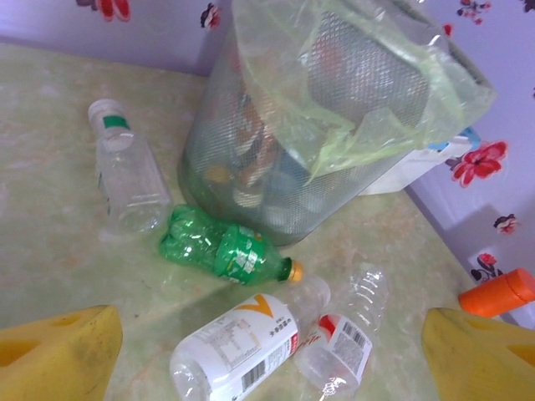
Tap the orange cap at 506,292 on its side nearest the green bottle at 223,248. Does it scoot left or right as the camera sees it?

right

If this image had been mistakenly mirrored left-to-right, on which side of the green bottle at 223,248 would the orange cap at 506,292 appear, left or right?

left

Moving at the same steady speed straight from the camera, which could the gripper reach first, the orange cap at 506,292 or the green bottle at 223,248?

the green bottle

